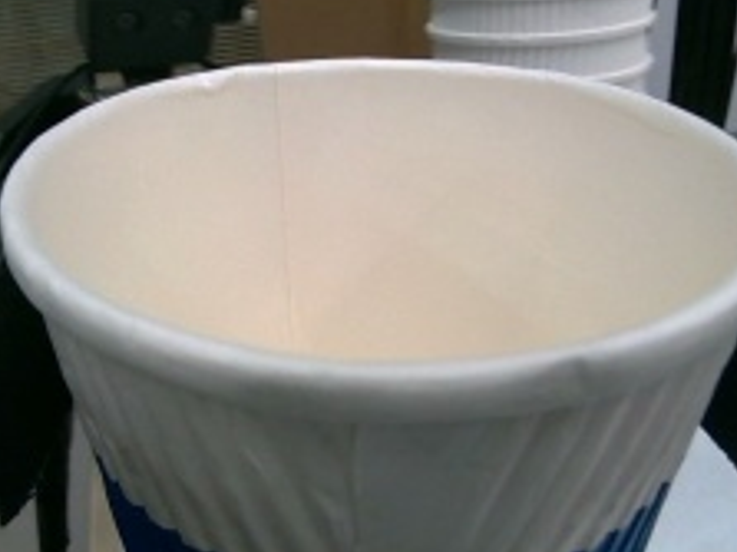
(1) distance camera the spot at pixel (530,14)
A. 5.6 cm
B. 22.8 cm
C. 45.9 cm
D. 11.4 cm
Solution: B
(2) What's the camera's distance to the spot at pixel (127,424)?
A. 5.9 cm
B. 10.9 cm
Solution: A
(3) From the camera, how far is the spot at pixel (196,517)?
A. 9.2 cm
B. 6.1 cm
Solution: B
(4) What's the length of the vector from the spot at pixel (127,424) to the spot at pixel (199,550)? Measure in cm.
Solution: 1.4 cm.
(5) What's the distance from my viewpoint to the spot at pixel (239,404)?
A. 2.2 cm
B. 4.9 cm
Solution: B
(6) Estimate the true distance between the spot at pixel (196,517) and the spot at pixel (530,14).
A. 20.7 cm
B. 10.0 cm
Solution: A
